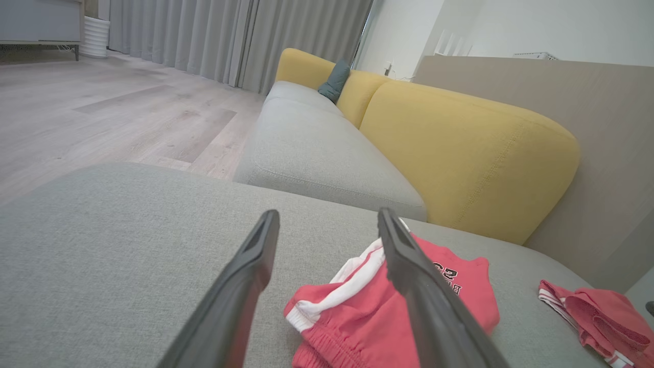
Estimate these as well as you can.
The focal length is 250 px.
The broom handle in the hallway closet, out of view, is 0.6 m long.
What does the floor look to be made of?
Wood or wood-look planks

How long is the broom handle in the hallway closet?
The broom handle is 0.6 m long.

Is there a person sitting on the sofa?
No, nobody is there

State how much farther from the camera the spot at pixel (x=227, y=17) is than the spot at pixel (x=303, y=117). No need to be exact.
74 in

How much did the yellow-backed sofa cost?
I can't tell its price from the photo.

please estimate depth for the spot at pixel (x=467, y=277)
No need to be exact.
13 in

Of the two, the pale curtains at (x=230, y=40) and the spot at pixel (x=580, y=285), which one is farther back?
The pale curtains at (x=230, y=40)

